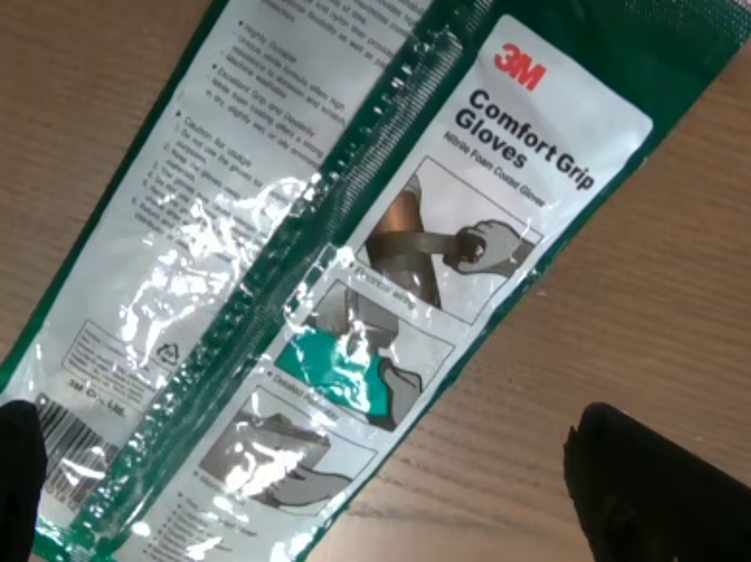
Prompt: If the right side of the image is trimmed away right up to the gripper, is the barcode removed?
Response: no

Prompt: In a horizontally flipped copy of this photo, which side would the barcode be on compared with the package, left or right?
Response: right

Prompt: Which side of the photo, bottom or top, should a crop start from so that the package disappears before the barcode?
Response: top

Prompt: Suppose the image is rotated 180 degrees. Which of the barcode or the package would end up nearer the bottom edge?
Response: the package

